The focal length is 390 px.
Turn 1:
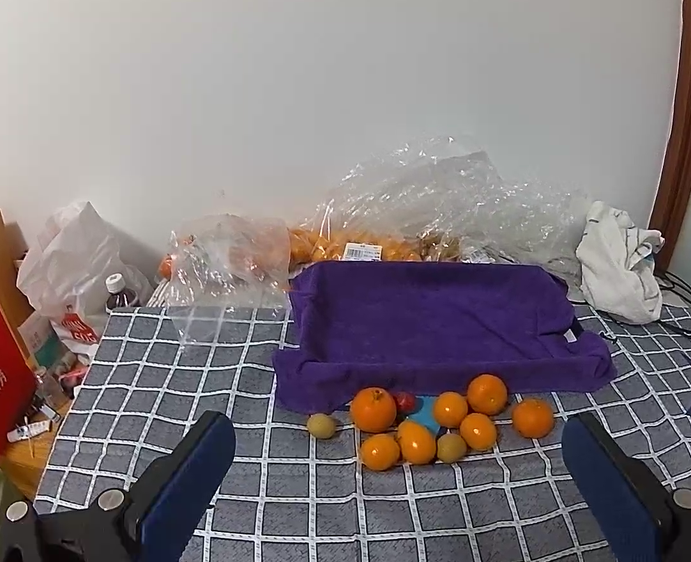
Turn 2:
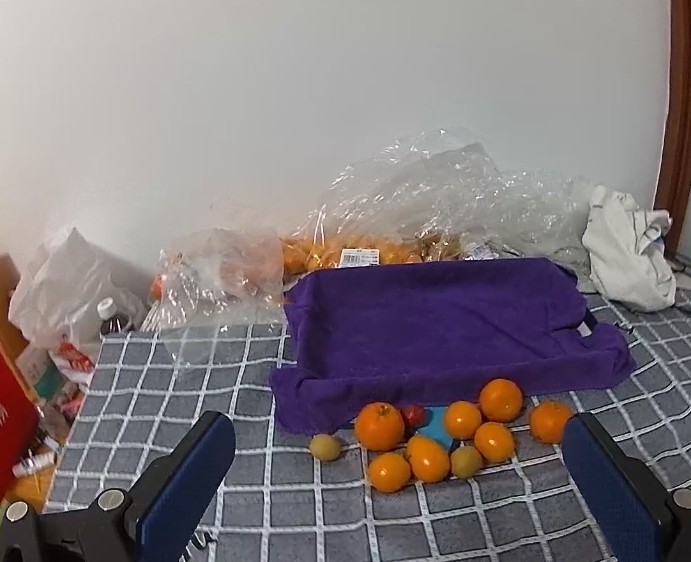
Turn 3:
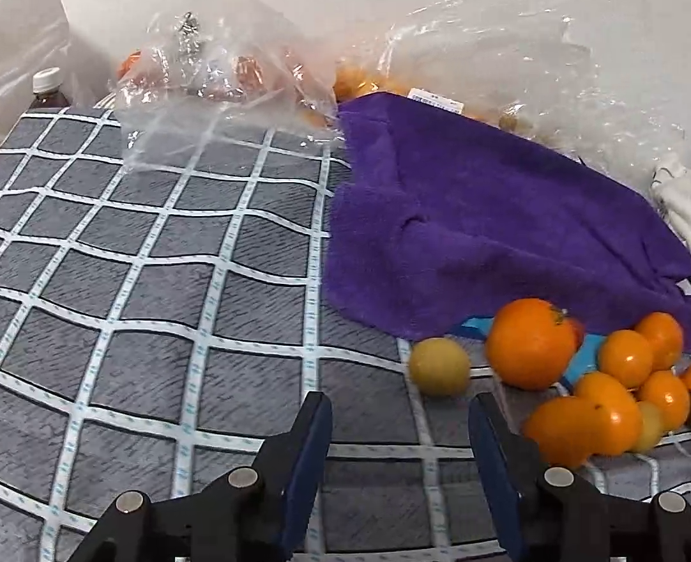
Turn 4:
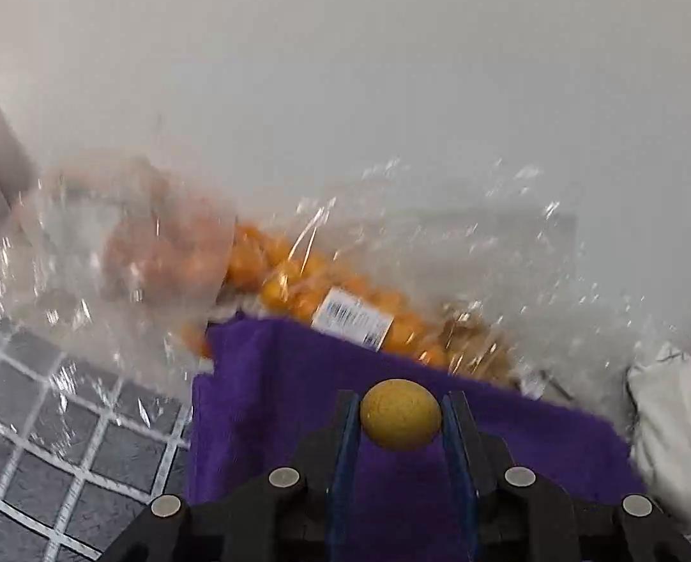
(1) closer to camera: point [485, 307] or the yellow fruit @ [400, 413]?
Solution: yellow fruit @ [400, 413]
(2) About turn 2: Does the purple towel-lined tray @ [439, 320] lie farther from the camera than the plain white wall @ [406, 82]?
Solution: No
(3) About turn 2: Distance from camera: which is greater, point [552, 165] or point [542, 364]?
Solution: point [552, 165]
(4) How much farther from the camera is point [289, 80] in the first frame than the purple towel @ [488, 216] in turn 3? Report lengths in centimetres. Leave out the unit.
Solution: 30.2
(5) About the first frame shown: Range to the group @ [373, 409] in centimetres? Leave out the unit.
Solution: 33.5
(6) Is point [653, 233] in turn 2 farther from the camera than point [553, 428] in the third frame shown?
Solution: Yes
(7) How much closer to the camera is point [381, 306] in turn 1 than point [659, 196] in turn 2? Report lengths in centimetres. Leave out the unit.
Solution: 10.4
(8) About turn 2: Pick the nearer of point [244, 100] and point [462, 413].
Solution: point [462, 413]
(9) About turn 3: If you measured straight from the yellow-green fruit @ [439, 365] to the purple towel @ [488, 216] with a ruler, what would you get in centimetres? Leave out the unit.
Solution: 16.1
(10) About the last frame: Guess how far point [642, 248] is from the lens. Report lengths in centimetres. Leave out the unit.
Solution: 40.0
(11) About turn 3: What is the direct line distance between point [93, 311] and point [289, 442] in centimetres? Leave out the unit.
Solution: 10.8
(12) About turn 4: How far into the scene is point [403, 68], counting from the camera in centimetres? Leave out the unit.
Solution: 32.1
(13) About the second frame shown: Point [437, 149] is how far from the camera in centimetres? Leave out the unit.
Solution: 59.9
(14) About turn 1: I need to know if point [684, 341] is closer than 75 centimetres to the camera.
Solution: Yes
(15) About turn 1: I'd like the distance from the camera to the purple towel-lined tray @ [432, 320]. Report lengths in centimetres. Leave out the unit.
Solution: 48.3
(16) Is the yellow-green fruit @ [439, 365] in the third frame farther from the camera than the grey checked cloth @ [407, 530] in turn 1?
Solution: No
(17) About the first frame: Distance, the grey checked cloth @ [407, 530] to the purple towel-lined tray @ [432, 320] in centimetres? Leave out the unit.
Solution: 27.7
